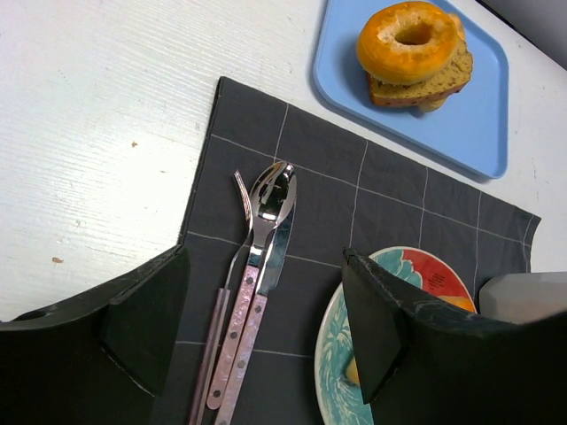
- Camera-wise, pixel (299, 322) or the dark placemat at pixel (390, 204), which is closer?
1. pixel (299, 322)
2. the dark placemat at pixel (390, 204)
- 1
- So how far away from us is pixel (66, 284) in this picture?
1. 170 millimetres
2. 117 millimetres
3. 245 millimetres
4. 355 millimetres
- 3
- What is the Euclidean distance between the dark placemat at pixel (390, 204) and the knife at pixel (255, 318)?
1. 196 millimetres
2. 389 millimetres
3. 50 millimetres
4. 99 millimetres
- 1
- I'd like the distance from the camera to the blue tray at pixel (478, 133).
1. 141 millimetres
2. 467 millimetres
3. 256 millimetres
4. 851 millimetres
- 2
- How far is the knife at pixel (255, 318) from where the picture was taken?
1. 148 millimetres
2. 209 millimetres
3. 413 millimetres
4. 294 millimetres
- 4
